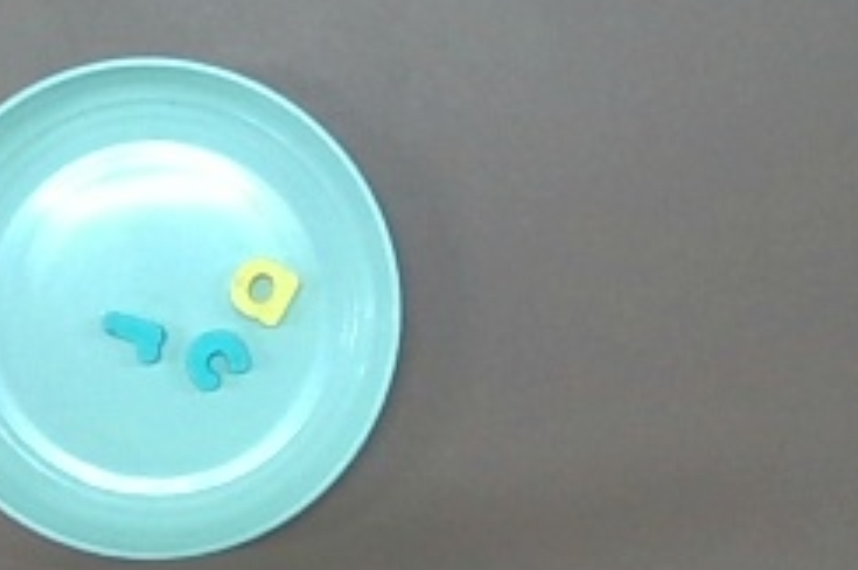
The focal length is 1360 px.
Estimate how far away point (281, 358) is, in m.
0.554
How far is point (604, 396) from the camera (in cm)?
56.0
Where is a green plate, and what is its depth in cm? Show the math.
Location: (117, 396)
Opposite edges: (148, 61), (148, 557)
Size in the image = 557 − 61 = 496 px
Actual size ≈ 19.7 cm
Depth = focal length × actual size / size in the image = 1360 × 19.7 / 496 = 54.0 cm
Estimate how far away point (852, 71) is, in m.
0.542
